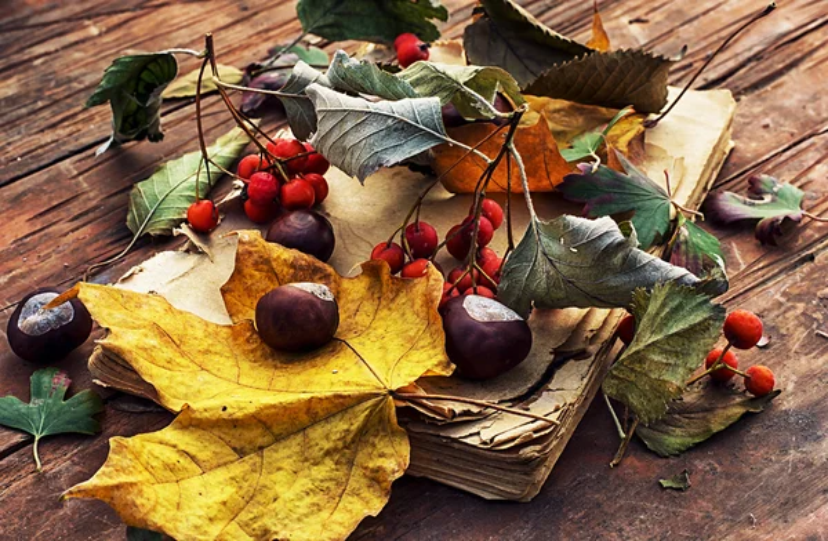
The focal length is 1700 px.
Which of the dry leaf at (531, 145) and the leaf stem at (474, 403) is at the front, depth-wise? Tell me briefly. the leaf stem
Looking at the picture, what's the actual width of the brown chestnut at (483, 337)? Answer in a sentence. I'd say 3.0 centimetres.
